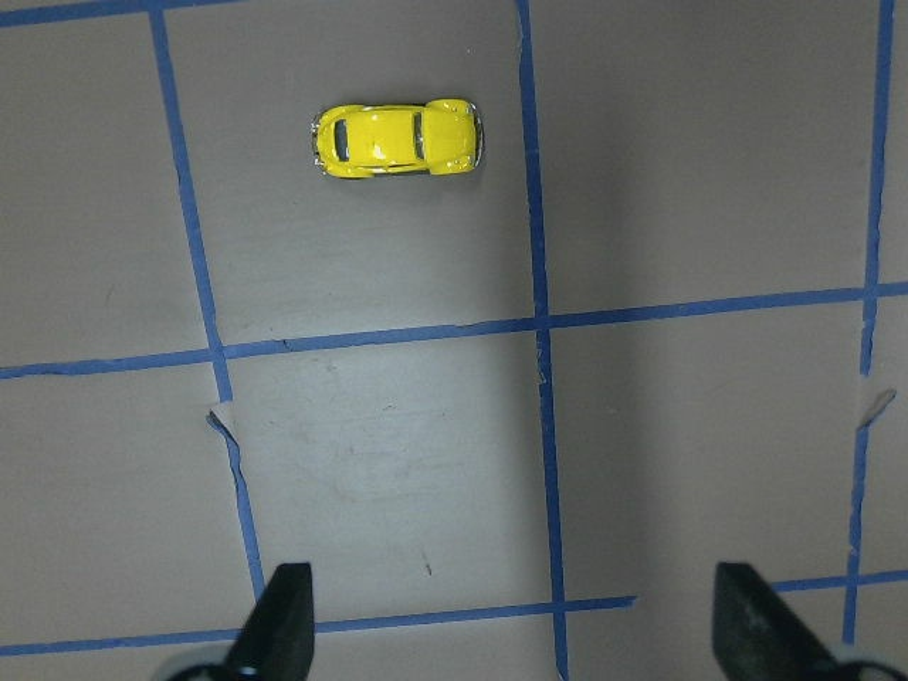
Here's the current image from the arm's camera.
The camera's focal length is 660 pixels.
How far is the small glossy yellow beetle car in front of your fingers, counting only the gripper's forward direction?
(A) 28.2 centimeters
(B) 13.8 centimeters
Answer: (A) 28.2 centimeters
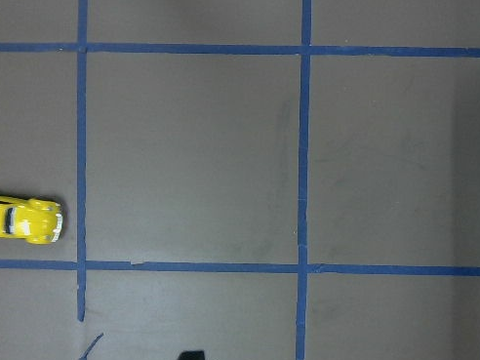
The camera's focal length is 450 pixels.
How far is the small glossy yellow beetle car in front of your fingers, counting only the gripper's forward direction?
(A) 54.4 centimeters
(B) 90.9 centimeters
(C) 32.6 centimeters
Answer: (C) 32.6 centimeters
